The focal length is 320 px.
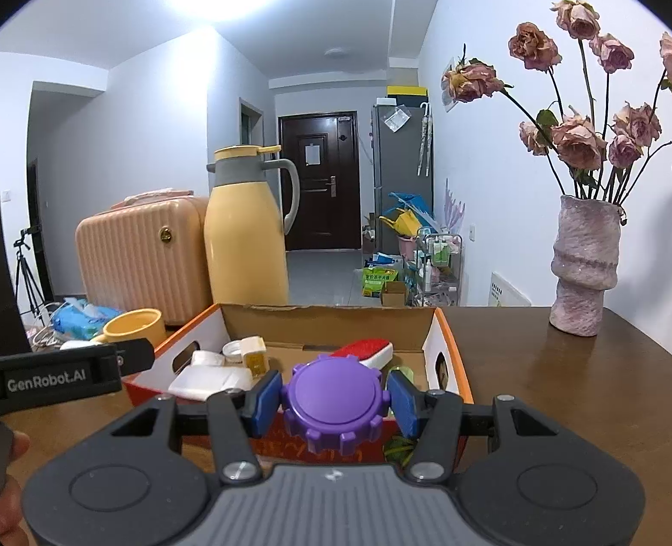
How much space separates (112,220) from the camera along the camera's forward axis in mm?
474

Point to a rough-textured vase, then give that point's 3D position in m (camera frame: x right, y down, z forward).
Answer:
(585,267), at (0.405, -0.020, 0.403)

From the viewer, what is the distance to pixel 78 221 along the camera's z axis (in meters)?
2.746

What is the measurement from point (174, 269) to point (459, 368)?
0.457 meters

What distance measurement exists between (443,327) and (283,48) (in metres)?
3.850

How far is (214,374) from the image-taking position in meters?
0.310

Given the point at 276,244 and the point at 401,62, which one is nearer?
the point at 276,244

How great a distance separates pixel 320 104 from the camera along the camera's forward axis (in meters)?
4.228

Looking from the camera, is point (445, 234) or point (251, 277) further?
point (445, 234)

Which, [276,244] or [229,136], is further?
[229,136]

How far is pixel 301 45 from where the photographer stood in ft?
9.751

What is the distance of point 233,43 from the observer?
267.7 centimetres

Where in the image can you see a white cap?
[232, 349]

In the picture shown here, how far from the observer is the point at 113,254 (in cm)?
49.1

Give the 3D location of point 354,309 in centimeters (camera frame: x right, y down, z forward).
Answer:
(2.5, 5.0, 43.1)

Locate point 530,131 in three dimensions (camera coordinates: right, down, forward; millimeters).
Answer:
(341, -260, 450)

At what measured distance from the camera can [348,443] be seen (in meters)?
0.108

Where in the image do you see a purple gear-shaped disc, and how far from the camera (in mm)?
(334,402), 120 mm

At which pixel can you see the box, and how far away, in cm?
[446, 336], 33.6 cm

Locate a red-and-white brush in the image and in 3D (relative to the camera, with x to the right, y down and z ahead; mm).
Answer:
(369, 351), at (37, 86, 344)

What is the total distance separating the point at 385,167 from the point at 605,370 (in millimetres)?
2742

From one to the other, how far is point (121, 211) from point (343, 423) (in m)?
0.557
